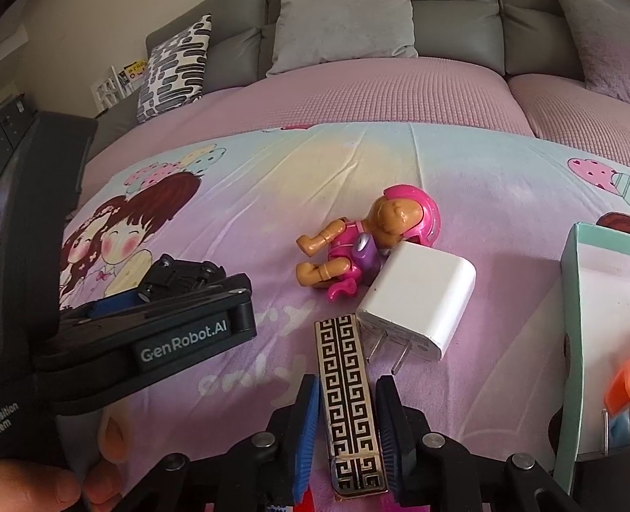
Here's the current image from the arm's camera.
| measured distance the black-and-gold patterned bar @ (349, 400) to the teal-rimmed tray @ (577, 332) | 98 millimetres |
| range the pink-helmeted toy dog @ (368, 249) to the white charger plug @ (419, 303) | 39 millimetres |
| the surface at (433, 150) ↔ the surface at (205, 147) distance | 314 millimetres |
